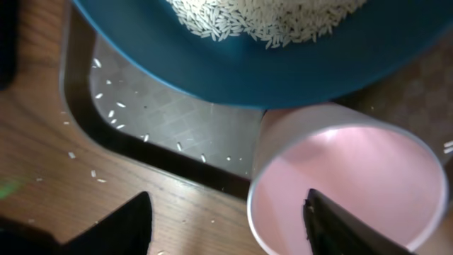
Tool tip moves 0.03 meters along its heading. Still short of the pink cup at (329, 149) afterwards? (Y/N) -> Y
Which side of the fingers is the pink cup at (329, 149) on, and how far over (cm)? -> right: 7.7 centimeters
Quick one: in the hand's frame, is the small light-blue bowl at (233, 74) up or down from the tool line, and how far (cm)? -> up: 4.2 centimeters
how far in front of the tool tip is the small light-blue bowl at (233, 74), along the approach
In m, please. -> about 0.067 meters
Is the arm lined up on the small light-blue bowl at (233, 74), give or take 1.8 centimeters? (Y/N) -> N
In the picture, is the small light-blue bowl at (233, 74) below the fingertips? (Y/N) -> N
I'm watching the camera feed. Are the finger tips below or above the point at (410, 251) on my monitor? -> above
